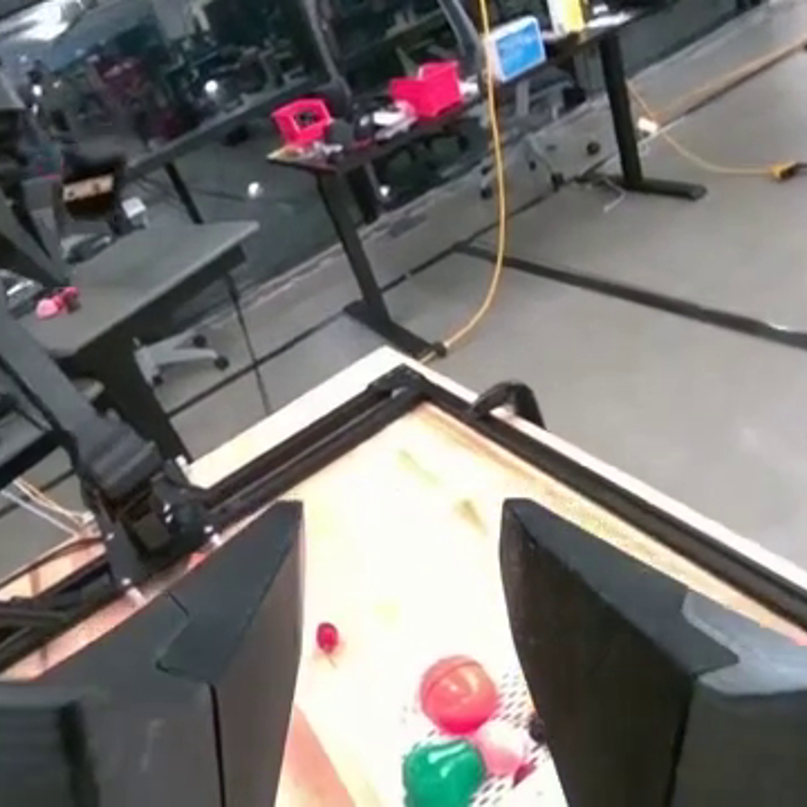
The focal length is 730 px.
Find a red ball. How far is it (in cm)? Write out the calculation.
Pixel: (456, 687)
Edge pixels: (426, 715), (488, 674)
Size in pixels = √((488 - 426)² + (715 - 674)²) = 74 px
Actual size ≈ 5.2 cm
Distance from the camera = focal length · actual size / size in pixels = 730 · 5.2 / 74 = 51.3 cm
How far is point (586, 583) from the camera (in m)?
0.076
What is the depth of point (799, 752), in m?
0.047
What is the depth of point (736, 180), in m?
3.056
